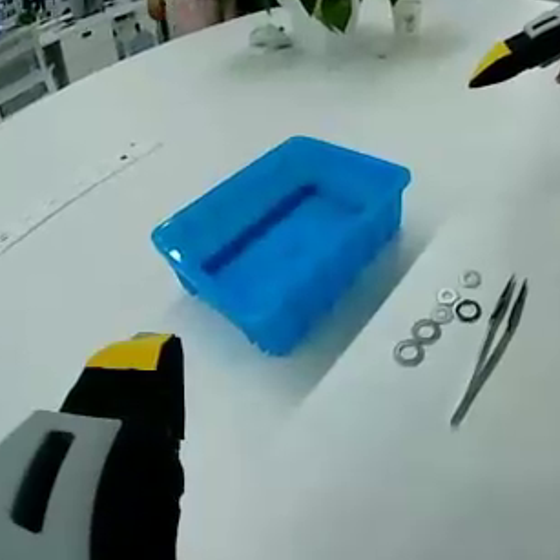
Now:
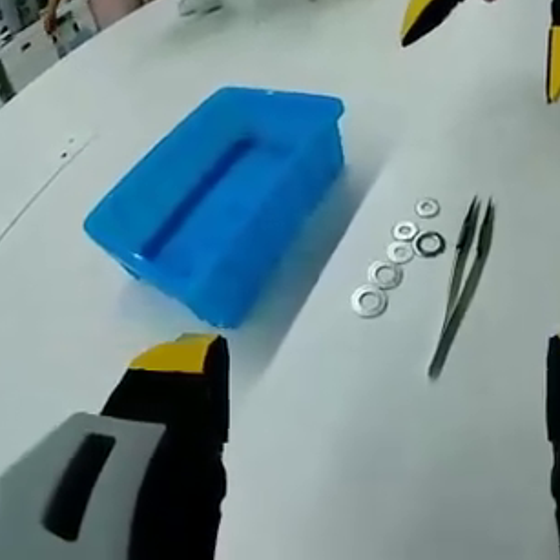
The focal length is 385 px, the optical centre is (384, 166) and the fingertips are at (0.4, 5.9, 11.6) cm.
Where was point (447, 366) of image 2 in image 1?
[468, 417]
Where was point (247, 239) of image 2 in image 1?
[313, 282]
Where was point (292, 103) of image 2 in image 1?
[363, 164]
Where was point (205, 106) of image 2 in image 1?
[279, 150]
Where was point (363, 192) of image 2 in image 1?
[415, 256]
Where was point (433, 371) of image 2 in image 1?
[455, 420]
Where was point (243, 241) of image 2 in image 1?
[310, 283]
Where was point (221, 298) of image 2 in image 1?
[275, 328]
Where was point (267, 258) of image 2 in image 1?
[322, 300]
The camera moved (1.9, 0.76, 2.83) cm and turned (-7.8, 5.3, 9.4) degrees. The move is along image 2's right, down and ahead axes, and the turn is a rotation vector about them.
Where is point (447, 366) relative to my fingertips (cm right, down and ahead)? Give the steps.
Same point in image 1: (468, 417)
Lens distortion: too large to triangulate
Depth ≈ 17.1 cm
Right of the camera ≈ 3.1 cm
Down from the camera ≈ 9.9 cm
From the fingertips = (right, down, depth) − fingertips = (3.1, 9.9, 17.1) − (0.4, 5.9, 11.6) = (2.7, 4.0, 5.5) cm
Would the fingertips close on that exact spot? no
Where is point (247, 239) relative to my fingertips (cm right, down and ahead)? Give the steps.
Same point in image 1: (313, 282)
Lens distortion: too large to triangulate
Depth ≈ 19.0 cm
Right of the camera ≈ -7.2 cm
Down from the camera ≈ 3.8 cm
From the fingertips = (right, down, depth) − fingertips = (-7.2, 3.8, 19.0) − (0.4, 5.9, 11.6) = (-7.6, -2.1, 7.4) cm
Would the fingertips close on that exact spot? no
